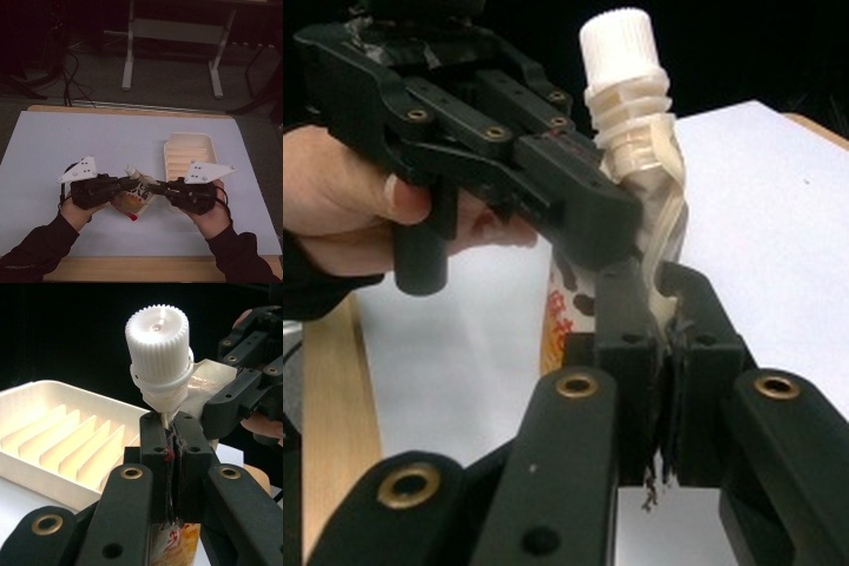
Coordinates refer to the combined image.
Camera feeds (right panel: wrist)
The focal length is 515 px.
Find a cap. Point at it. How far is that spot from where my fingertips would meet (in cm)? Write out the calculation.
Where the fingertips would meet: at (636, 312), depth: about 11.2 cm
Cap: at (618, 41), depth: about 11.6 cm
Forward = object depth - fingertip depth = 11.6 - 11.2 = 0.4 cm
Right of the fingertips: about -0.4 cm
Down from the fingertips: about -6.1 cm
Straight-line distance = sqrt(forward^2 + right^2 + down^2) = sqrt(0.4^2 + (-0.4)^2 + (-6.1)^2) = 6.1 cm
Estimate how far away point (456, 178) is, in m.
0.145
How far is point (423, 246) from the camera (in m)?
0.225
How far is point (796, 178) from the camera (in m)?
0.505
